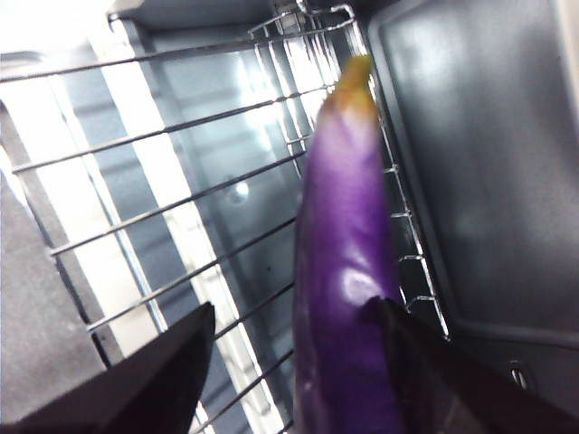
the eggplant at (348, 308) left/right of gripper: Right.
